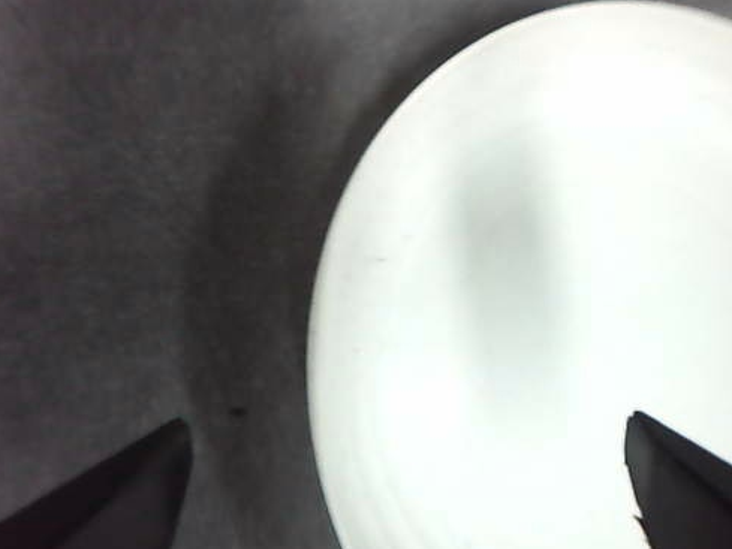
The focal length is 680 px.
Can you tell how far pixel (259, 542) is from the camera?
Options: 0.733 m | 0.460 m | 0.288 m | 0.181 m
0.181 m
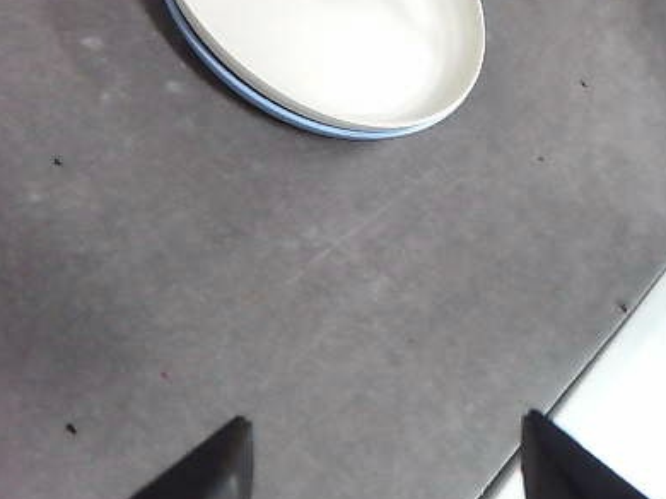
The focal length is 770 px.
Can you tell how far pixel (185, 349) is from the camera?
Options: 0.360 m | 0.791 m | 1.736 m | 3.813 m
0.360 m
